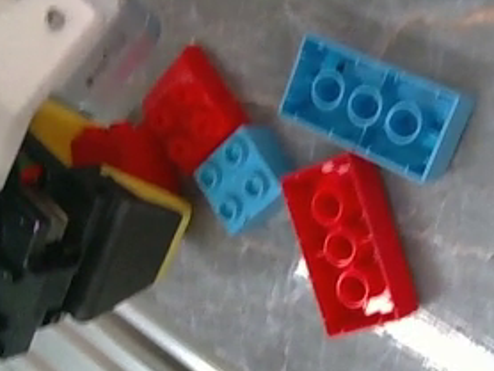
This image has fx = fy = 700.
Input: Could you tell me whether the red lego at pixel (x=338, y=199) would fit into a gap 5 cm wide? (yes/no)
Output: yes
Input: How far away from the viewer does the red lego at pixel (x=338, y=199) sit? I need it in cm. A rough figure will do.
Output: 26 cm or so.
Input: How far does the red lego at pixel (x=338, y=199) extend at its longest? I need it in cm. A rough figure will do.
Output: around 6 cm
